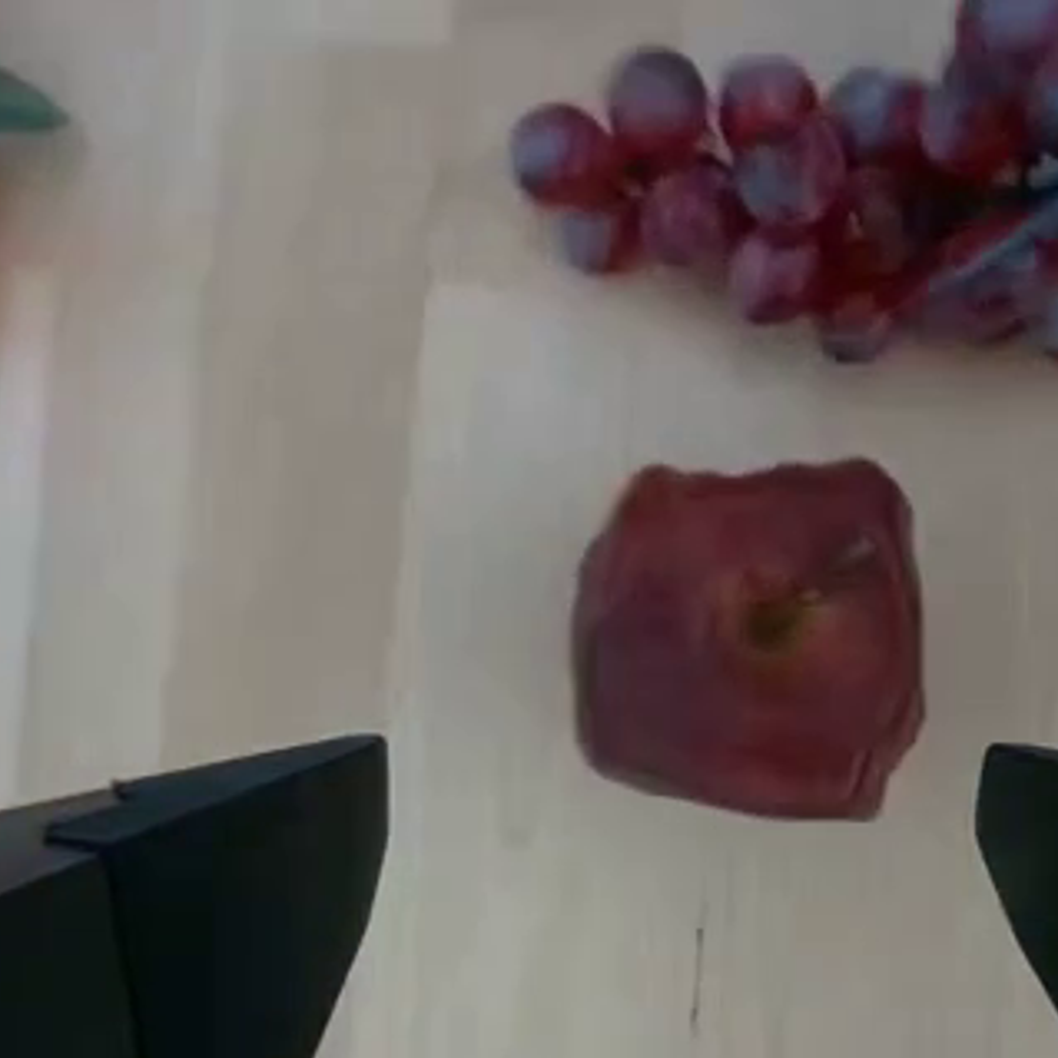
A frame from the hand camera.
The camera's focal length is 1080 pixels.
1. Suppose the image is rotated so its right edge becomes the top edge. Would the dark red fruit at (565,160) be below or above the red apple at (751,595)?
Below.
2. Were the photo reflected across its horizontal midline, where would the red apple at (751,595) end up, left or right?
Right.
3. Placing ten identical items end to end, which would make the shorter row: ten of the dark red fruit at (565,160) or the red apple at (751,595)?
The dark red fruit.
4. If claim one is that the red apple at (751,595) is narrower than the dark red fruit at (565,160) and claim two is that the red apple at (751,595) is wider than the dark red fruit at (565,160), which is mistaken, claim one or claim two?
Claim one.
